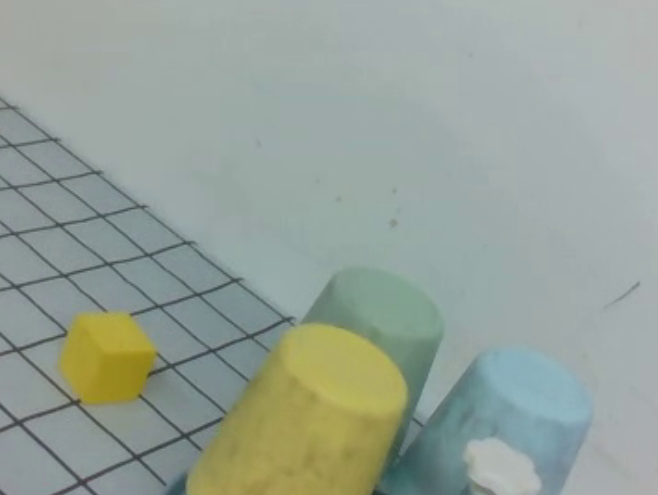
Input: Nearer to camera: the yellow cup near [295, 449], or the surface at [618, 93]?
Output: yellow cup near [295, 449]
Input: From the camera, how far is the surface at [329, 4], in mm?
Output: 622
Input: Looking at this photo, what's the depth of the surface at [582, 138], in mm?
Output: 563
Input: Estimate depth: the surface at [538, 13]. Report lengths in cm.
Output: 56.2
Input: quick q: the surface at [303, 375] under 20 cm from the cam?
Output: no
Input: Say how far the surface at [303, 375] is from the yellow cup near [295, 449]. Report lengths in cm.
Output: 2.6
